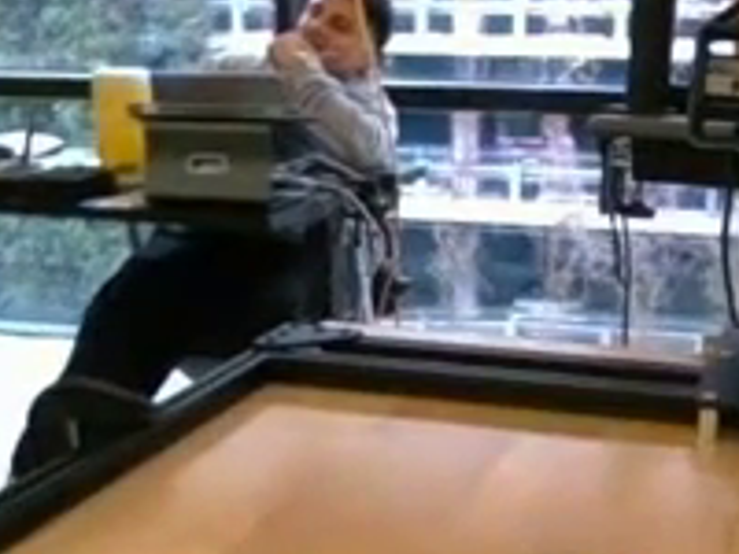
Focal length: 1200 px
Question: Find the distance between point [42, 193] and the camera. Roughly is fine. Don't use digits.
Answer: Two hundred thirty-one centimetres

Question: between point [471, 86] and point [570, 452] which is further from camera
Answer: Point [471, 86]

Question: Please give distance of point [570, 452] from point [515, 60]. Roughly is fine. Don't use digits.
Answer: Two hundred twenty-nine centimetres

Question: Check the photo: how much farther is point [35, 286] than point [489, 156]? Roughly is fine. Don't use digits.
Answer: Seventy-three centimetres

Question: If I'm looking through this camera, how far away is point [515, 60]? Roughly is fine. Don't use digits.
Answer: Two hundred eighty-nine centimetres

Question: What's the depth to point [12, 35]? Roughly is fine. Don't use digits.
Answer: Three hundred twenty-eight centimetres

